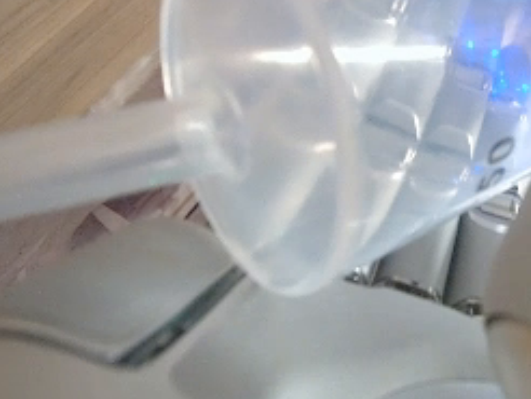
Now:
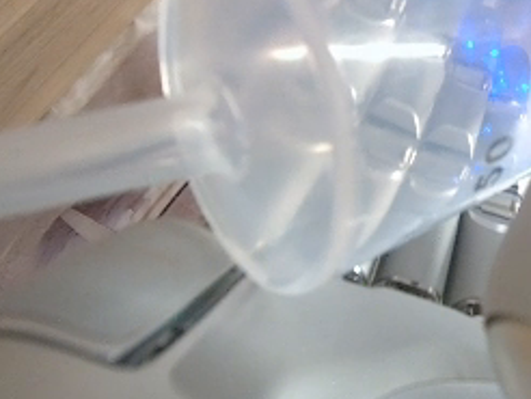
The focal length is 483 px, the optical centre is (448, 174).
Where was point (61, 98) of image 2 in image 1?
[100, 98]
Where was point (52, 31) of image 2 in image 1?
[100, 33]
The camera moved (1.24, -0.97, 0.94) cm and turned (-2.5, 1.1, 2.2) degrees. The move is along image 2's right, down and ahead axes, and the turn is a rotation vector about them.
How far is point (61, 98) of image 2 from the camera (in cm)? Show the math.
Match in image 1: (100, 98)
Lens distortion: small, but non-square pixels can throw off triangulation
Estimated depth ≈ 48.0 cm
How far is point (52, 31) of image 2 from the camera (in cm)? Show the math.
Match in image 1: (100, 33)
Lens distortion: small, but non-square pixels can throw off triangulation
Estimated depth ≈ 38.9 cm
